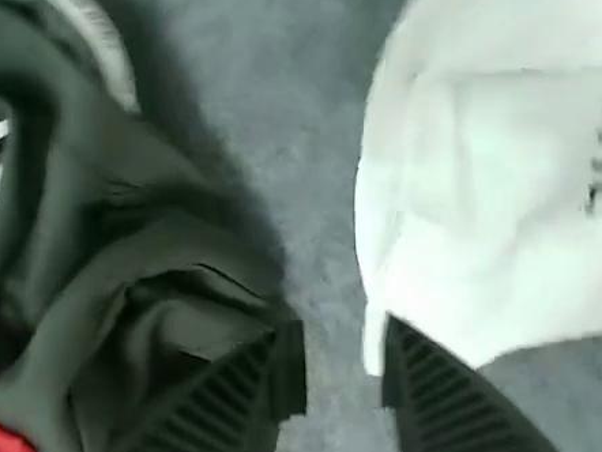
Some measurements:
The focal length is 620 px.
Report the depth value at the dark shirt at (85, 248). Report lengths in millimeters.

approximately 186 mm

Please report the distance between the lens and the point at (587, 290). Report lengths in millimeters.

approximately 180 mm

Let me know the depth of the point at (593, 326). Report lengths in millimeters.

approximately 185 mm

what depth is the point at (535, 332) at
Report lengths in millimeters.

approximately 187 mm

